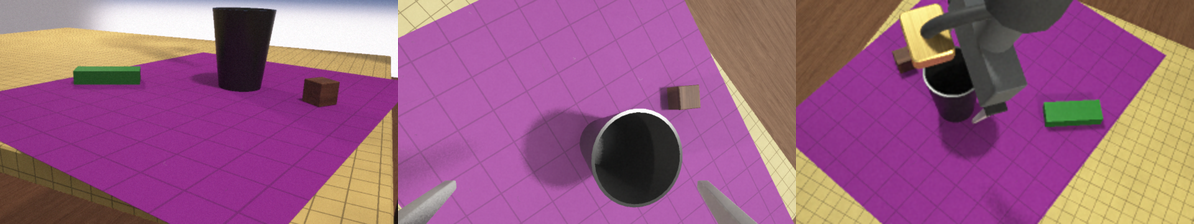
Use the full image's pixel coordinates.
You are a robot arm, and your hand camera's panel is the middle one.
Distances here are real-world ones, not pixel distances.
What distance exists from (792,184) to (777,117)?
1196mm

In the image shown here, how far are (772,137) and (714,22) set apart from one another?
689 mm

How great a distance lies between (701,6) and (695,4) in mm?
35

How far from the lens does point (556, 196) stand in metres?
0.351

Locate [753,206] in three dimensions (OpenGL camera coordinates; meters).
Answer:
(0.246, -0.149, -0.435)

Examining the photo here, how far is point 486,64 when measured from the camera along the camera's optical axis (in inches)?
12.84

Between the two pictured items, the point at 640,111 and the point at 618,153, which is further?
the point at 618,153

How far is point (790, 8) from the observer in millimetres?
1477

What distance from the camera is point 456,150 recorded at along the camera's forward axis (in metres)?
0.319

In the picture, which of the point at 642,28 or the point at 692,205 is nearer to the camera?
the point at 642,28

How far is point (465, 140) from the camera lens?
32.1cm

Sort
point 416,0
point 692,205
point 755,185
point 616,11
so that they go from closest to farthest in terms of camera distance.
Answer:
point 416,0, point 616,11, point 692,205, point 755,185

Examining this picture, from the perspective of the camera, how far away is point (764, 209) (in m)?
0.441

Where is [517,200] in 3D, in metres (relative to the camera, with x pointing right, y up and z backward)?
(-0.098, -0.109, -0.338)

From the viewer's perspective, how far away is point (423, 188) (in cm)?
31.1

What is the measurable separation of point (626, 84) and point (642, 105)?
3.7 cm

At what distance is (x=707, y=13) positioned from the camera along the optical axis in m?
1.340
